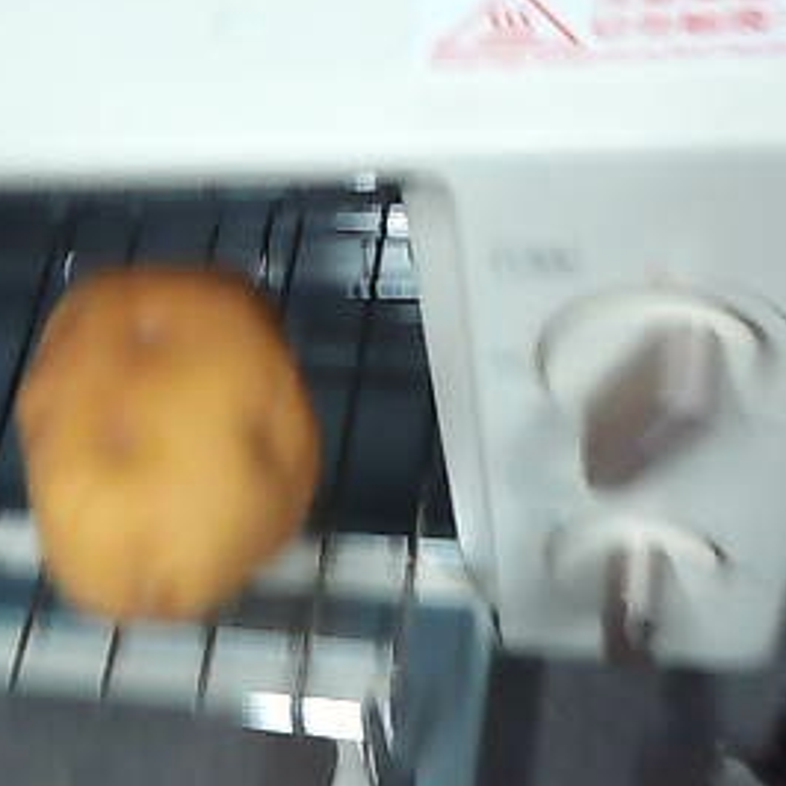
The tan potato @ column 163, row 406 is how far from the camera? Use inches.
10.4 in.

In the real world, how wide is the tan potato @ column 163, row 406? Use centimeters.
6.1 cm.

